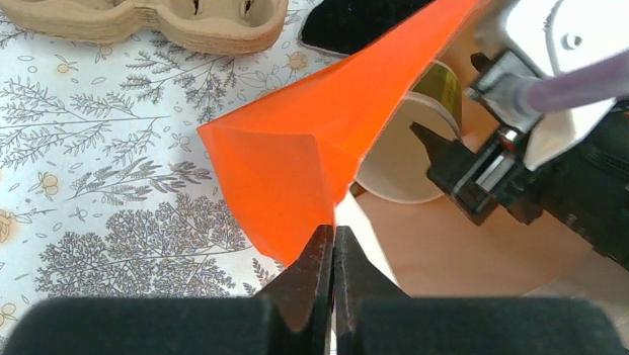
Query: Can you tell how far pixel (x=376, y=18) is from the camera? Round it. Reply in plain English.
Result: The distance between the lens and pixel (x=376, y=18) is 0.39m.
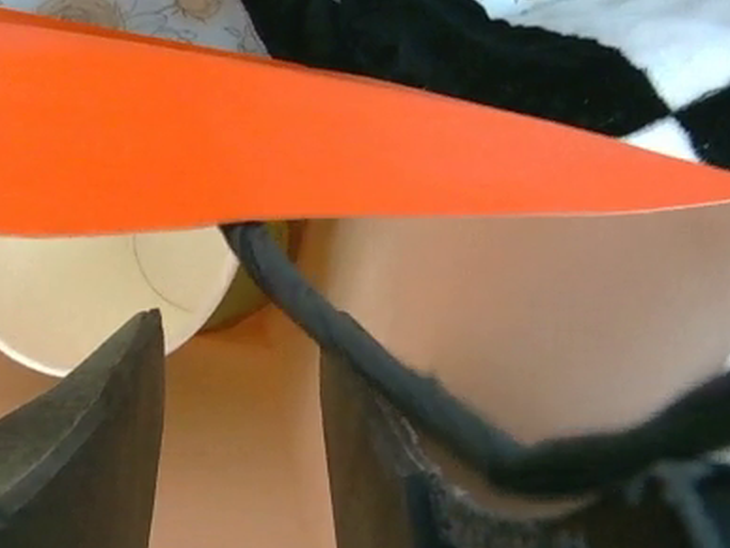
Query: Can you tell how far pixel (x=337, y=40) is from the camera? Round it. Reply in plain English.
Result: The distance between the lens and pixel (x=337, y=40) is 0.33m.
